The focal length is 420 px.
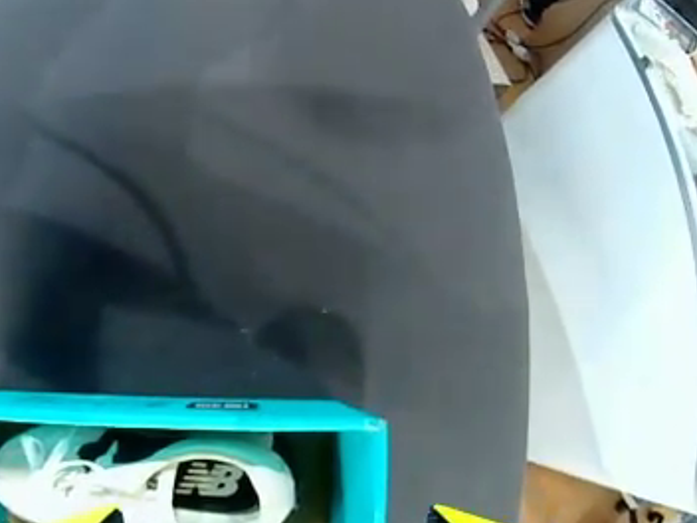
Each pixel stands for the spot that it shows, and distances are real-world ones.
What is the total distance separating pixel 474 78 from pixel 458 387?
1.373 ft

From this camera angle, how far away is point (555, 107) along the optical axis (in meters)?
1.044

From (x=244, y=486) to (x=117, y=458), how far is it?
0.358 ft

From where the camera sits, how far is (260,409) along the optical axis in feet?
0.979

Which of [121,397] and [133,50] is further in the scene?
[133,50]

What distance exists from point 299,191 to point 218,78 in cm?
17.7

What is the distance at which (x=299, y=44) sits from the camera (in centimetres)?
48.8

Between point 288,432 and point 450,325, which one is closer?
point 288,432

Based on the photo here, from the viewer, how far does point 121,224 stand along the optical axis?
15.05 inches

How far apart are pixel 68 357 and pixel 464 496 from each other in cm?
44.8

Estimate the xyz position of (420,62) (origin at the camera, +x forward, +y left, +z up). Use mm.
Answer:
(525, -106, 276)

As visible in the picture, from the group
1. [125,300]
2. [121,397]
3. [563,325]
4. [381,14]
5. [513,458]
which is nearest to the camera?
[121,397]

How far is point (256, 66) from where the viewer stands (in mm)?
465

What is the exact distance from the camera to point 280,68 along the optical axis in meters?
0.471

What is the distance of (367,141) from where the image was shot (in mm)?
470

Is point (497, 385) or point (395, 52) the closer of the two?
point (497, 385)

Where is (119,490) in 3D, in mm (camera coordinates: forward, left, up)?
(237, 164, -162)

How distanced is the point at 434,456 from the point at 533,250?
0.911 metres

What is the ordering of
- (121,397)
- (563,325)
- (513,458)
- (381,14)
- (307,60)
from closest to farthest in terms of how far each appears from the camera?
(121,397) → (513,458) → (307,60) → (381,14) → (563,325)

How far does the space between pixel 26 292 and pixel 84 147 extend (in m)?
0.174

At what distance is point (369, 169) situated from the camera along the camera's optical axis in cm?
46.1

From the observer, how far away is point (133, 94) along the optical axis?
1.384 feet

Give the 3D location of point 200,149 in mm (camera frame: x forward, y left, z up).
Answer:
(422, 152, 126)
